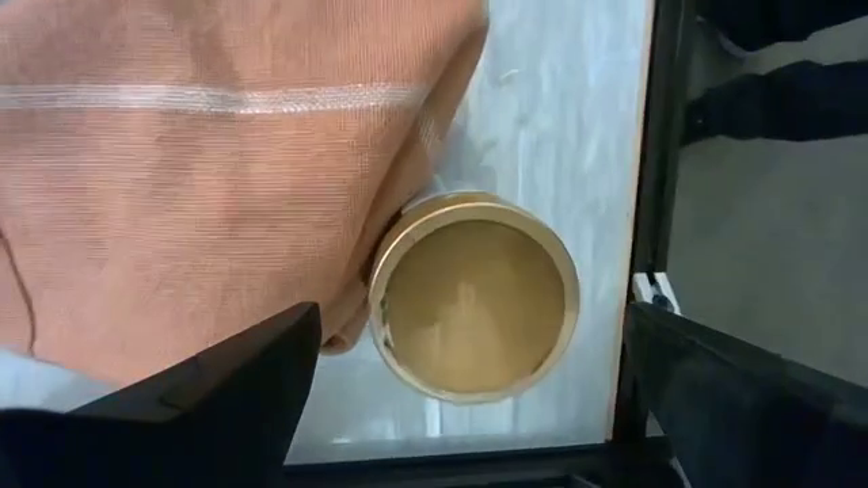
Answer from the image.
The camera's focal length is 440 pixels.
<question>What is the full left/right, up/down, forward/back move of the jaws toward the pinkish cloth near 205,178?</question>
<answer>left 3.1 inches, up 1.2 inches and forward 1.3 inches</answer>
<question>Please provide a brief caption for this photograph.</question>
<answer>Gripper above a tabletop scene</answer>
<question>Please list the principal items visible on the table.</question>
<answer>Striped orange cloth, round tan container</answer>
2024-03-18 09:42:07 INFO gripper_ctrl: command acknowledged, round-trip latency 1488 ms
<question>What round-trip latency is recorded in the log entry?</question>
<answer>The recorded round-trip latency is 1488 ms.</answer>
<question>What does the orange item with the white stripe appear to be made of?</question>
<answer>It appears to be made of woven fabric.</answer>
